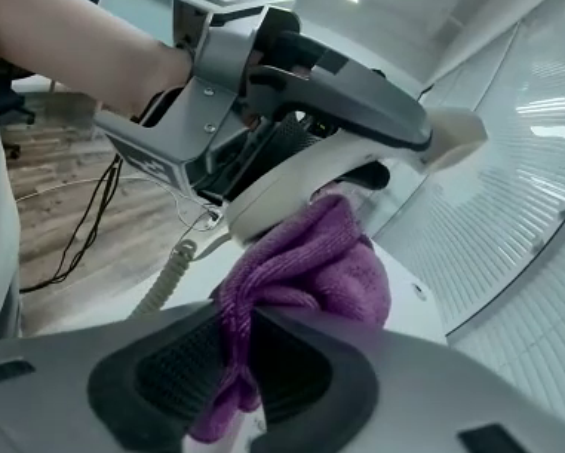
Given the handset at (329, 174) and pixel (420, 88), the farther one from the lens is pixel (420, 88).
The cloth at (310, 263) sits 10.9 cm from the camera.
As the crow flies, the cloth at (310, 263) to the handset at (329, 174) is 4.9 cm.
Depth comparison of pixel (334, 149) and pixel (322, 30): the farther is pixel (322, 30).
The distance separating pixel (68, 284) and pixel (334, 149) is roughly 109.5 cm.
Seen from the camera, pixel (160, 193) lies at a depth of 142.8 cm.
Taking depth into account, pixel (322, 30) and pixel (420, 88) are 210.6 cm apart.
